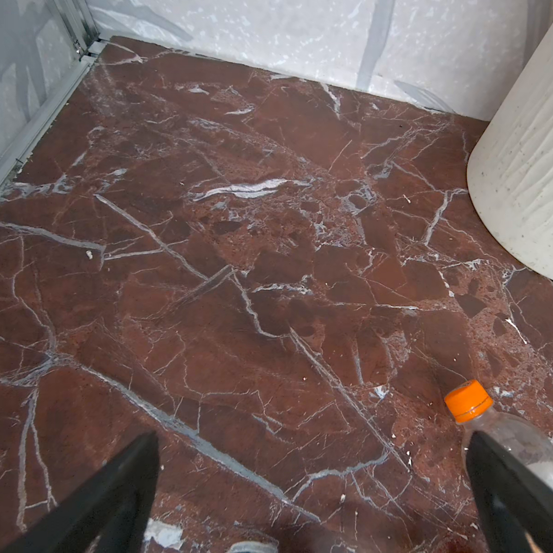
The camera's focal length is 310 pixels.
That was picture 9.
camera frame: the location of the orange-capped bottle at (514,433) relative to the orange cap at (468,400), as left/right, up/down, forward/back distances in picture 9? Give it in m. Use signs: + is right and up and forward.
[0.023, -0.015, -0.017]
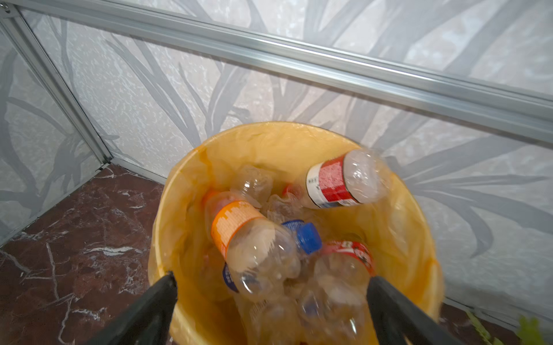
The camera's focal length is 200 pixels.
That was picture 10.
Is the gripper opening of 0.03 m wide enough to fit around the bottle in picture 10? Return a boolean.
False
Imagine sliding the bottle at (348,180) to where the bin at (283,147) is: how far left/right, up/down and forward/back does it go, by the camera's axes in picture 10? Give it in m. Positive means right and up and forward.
[-0.069, 0.046, 0.087]
